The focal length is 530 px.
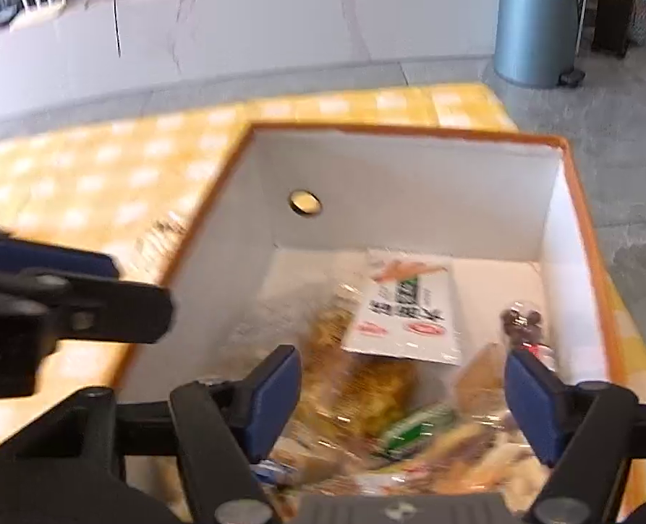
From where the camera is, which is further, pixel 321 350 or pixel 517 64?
pixel 517 64

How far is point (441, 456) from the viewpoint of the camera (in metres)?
0.253

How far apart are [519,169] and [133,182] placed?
0.379m

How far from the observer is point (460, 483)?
23.5 centimetres

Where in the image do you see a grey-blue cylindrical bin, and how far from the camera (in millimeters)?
(540, 14), 1303 millimeters

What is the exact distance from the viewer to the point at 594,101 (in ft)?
4.545

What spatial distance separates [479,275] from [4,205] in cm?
49.9

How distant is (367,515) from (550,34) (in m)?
1.578

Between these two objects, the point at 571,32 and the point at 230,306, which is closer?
the point at 230,306

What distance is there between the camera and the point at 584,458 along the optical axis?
6.6 cm

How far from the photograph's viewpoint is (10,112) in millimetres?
1625

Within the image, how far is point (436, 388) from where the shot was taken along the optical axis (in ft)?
1.020

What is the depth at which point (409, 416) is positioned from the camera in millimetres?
295

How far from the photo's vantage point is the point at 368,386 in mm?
303

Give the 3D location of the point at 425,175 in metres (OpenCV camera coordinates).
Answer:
(0.069, -0.059, 0.361)

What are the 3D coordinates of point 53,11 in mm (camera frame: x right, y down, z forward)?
(-903, -777, 1470)

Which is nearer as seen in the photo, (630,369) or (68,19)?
(630,369)

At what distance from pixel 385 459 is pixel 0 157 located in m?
0.616
